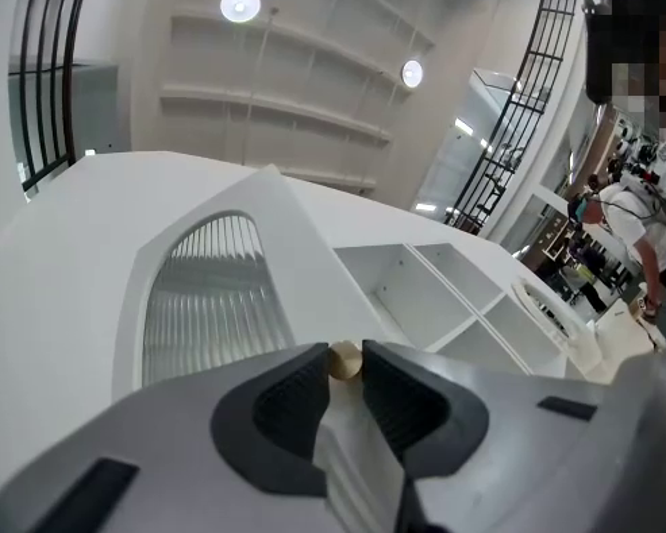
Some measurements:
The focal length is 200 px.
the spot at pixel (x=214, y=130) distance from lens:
9.9 ft.
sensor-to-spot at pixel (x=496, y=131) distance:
9.7 ft.
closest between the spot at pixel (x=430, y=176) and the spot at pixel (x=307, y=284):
The spot at pixel (x=307, y=284).
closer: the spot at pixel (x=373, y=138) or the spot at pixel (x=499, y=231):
The spot at pixel (x=499, y=231).
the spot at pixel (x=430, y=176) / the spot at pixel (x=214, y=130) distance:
17.2 ft.
